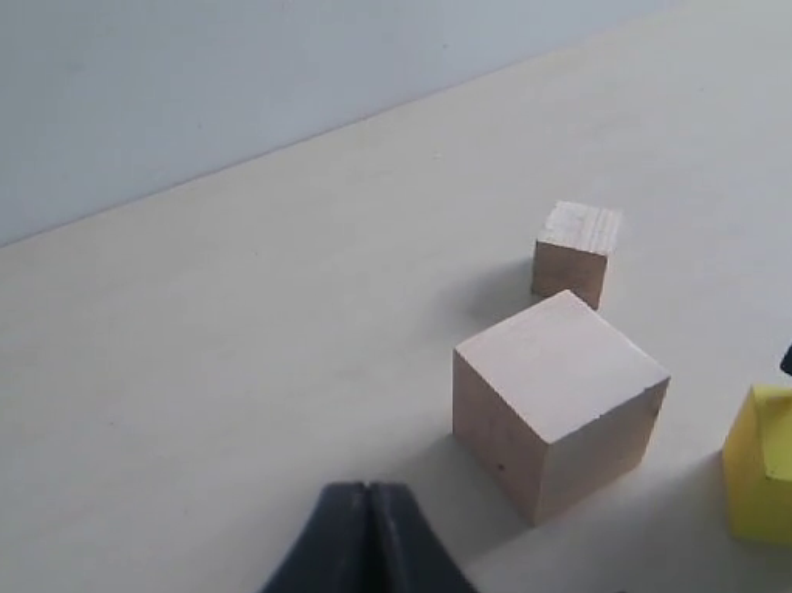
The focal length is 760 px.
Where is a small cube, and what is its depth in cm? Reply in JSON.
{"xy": [557, 395], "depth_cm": 38.6}
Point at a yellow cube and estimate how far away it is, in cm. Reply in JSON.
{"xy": [791, 437], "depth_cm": 38.2}
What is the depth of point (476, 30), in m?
0.74
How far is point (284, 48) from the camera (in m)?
0.65
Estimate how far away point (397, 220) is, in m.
0.62
